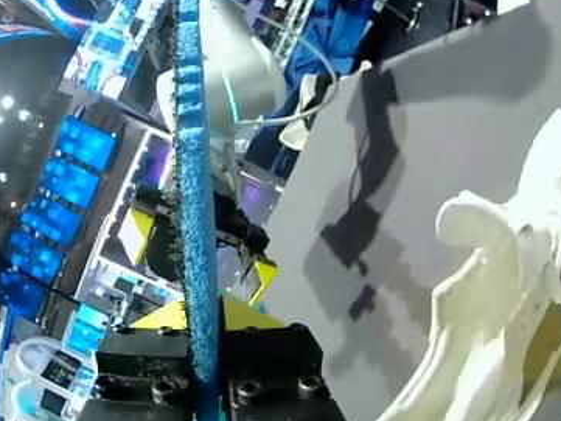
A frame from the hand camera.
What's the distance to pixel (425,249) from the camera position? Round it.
0.4 m
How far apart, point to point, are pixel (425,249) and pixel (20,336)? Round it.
8.3 m
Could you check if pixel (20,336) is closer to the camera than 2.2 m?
no
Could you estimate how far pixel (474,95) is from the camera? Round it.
0.4 m
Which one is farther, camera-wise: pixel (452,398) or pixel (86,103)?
pixel (86,103)
